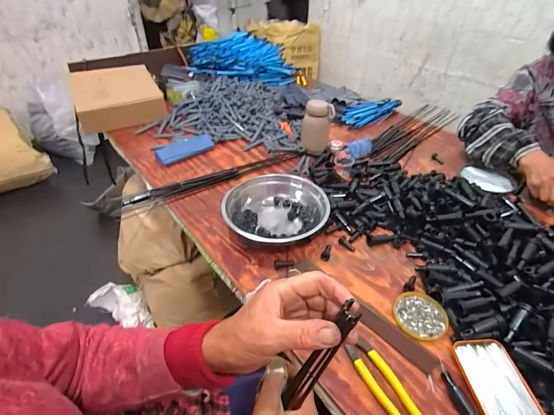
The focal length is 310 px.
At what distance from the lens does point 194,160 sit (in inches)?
35.66

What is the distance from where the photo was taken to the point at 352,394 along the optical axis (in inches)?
17.31

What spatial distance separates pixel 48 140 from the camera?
226.4 centimetres

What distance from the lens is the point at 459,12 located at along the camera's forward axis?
161.8 cm

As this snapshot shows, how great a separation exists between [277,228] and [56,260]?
5.212 ft

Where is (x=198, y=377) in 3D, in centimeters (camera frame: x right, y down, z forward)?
(-7.8, 16.8, 31.1)

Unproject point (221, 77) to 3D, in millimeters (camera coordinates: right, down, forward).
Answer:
(-217, -505, 1224)

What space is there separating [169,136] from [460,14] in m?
1.61

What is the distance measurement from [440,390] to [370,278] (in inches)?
7.98

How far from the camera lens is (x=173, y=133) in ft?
3.36

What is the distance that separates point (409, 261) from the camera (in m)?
0.63

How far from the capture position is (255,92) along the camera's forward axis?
114.4 centimetres

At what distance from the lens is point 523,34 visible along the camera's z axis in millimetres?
1449

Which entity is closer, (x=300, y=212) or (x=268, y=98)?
(x=300, y=212)

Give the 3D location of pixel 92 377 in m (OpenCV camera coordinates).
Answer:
(-0.199, 0.184, 0.340)

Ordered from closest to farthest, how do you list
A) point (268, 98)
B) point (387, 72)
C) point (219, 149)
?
1. point (219, 149)
2. point (268, 98)
3. point (387, 72)

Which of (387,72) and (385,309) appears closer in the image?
(385,309)

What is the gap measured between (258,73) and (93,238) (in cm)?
132.7

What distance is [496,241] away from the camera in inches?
22.98

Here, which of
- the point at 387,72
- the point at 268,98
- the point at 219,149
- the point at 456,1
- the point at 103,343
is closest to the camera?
the point at 103,343

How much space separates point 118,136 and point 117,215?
3.039ft

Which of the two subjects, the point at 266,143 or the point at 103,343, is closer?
the point at 103,343

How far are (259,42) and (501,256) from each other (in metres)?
1.27
